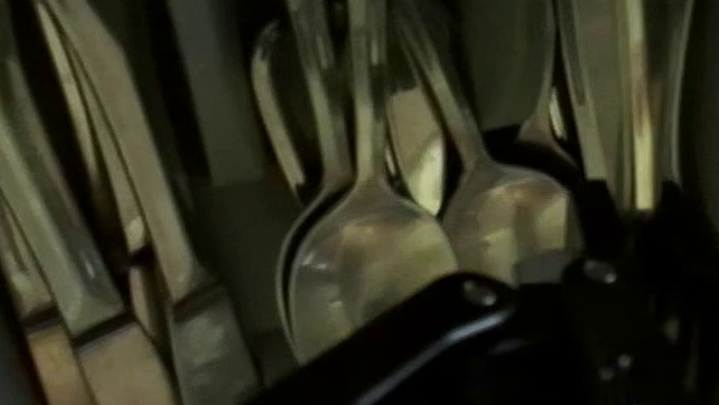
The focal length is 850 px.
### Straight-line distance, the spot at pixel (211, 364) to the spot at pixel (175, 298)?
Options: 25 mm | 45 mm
25 mm

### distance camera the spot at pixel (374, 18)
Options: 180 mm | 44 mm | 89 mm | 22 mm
180 mm

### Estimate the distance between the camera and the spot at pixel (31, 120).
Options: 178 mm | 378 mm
178 mm

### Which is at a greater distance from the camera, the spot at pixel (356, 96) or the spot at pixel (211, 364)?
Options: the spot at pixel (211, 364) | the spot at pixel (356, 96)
the spot at pixel (211, 364)

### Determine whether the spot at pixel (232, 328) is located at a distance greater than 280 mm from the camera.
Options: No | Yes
No

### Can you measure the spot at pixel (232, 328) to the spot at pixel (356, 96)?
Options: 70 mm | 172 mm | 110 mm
70 mm

